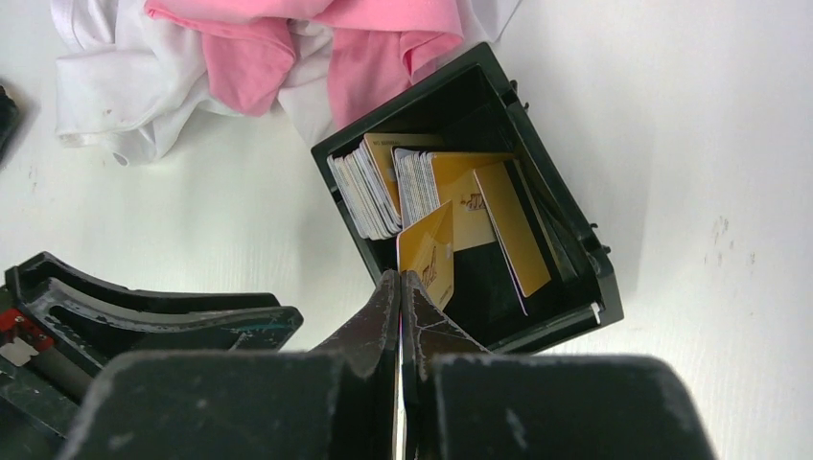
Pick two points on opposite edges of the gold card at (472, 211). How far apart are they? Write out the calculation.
Physical size ~ 5.9 cm
Endpoints: (472, 152), (472, 246)
Size in the image = 246 - 152 = 94 px
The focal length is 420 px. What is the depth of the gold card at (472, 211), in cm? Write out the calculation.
Depth = focal length * physical size / size in the image = 420 * 5.9 / 94 = 26.4 cm
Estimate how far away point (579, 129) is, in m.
0.29
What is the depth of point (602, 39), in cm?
28.2
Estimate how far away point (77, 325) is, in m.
0.16
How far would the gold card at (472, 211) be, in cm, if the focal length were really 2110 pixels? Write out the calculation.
Depth = focal length * physical size / size in the image = 2110 * 5.9 / 94 = 132.4 cm
